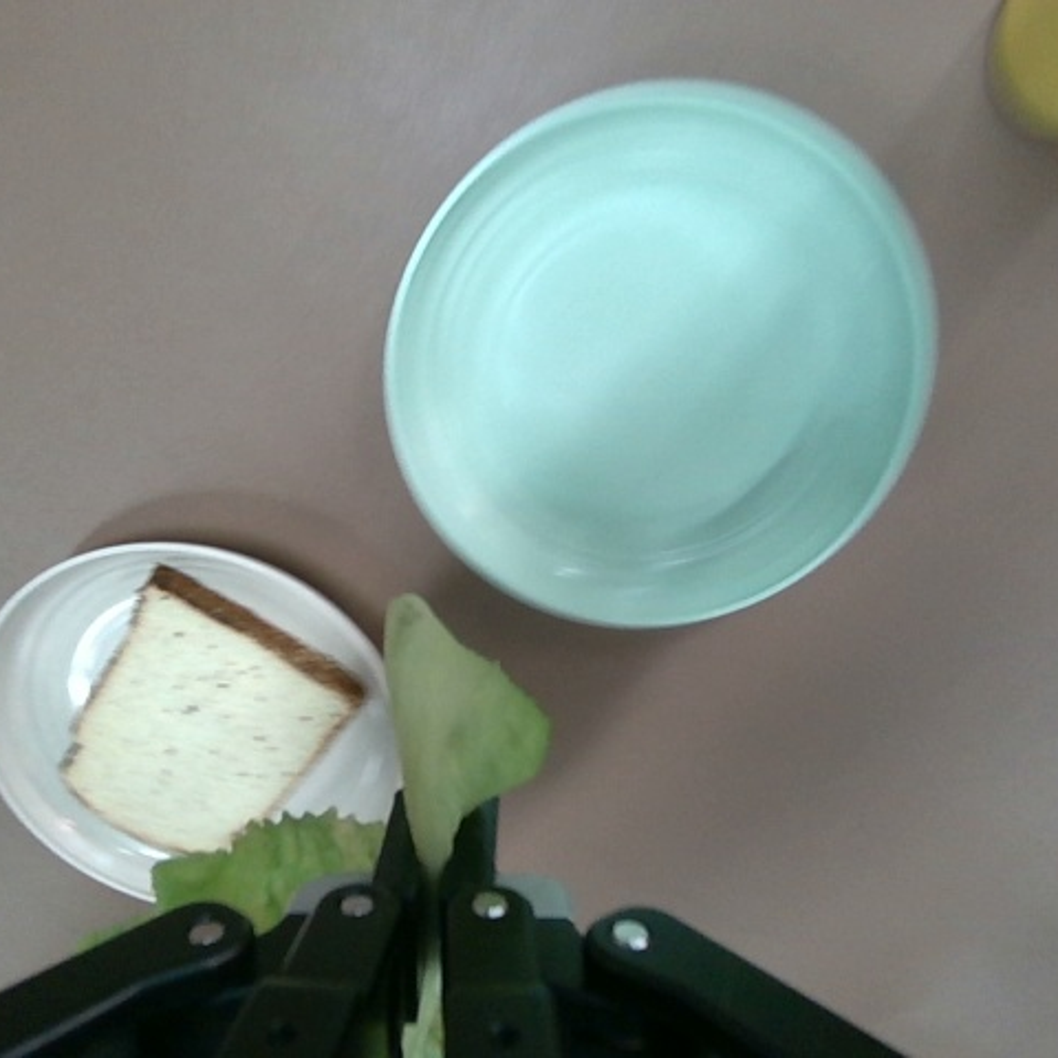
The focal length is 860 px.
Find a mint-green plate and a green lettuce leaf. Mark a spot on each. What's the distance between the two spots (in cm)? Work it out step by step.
Mint-green plate: at (664, 325), depth ≈ 32.7 cm
Green lettuce leaf: at (472, 737), depth ≈ 14.7 cm
Gap across the image ≈ 13.3 cm
Depth gap = 32.7 - 14.7 = 18.0 cm
Straight-line distance = √(gap across the image² + depth gap²) = √(13.3² + 18.0²) = 22.4 cm
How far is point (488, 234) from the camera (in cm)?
31.1
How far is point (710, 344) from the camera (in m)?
0.329
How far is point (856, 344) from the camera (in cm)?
32.0
